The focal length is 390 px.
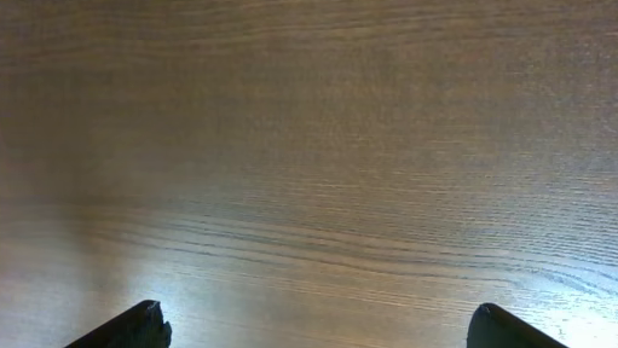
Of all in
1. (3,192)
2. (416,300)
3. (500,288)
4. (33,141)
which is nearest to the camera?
(500,288)

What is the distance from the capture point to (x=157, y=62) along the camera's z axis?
32.3 cm

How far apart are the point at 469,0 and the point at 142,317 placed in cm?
25.6

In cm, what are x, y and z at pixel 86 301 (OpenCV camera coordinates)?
(-23.5, 13.5, 41.6)

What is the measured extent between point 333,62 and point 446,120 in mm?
89

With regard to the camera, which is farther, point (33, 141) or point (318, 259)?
point (33, 141)

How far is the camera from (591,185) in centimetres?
24.9

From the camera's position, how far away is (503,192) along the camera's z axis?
0.875ft

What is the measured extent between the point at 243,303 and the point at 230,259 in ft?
0.14

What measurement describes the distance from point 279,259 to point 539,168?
20.8 centimetres

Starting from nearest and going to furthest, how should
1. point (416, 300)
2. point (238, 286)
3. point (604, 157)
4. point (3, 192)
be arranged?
point (604, 157)
point (416, 300)
point (238, 286)
point (3, 192)

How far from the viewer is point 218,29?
0.30 metres

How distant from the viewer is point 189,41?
0.31 m

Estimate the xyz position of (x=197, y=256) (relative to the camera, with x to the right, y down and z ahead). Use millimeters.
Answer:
(-101, 75, 357)

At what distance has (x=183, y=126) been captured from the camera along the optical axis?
0.33 m

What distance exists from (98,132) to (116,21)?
0.10 m

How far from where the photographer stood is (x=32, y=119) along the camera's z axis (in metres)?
0.38

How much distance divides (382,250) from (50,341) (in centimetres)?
40.6

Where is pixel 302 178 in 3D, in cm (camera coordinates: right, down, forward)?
(-0.4, 0.3, 30.8)

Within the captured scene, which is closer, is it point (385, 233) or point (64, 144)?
point (385, 233)

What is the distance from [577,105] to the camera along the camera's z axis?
0.24 m

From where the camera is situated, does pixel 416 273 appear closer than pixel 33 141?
Yes

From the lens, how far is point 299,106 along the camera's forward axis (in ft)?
0.97
